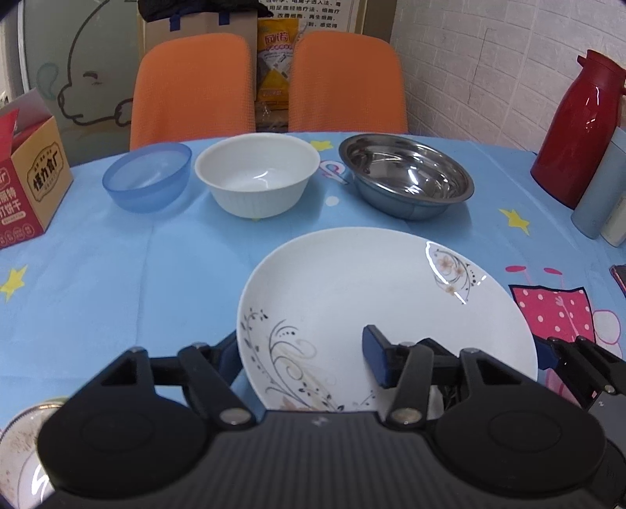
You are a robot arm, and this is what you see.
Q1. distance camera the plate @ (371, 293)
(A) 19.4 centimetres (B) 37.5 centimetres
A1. A

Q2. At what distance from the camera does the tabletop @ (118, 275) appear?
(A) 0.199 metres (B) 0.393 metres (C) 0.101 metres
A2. A

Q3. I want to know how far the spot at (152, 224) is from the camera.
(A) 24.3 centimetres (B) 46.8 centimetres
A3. A

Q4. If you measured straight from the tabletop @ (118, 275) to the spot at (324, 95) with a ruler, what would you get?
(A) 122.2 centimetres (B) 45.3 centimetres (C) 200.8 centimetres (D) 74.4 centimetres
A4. D

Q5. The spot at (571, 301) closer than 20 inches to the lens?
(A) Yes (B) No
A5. A

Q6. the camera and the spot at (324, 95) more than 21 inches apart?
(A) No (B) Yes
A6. B

